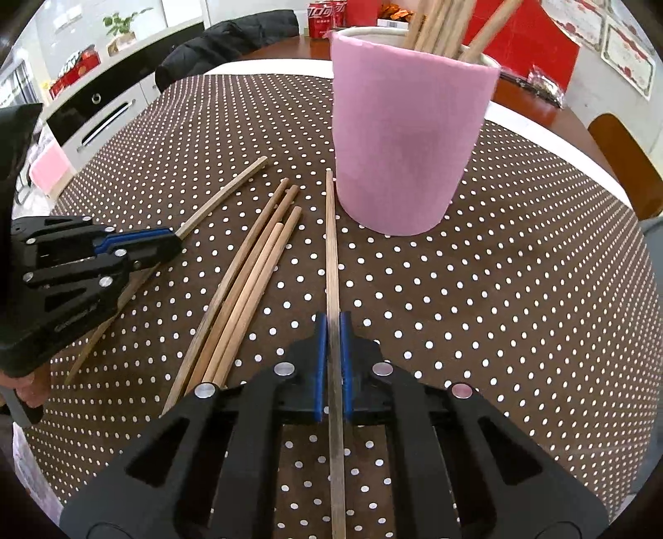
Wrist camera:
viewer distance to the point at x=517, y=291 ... 13.2 centimeters
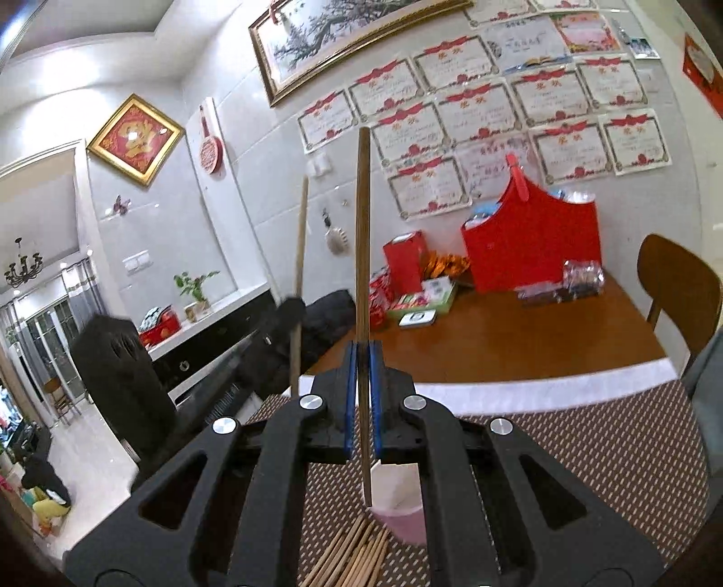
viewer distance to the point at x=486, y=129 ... 75.4 centimeters
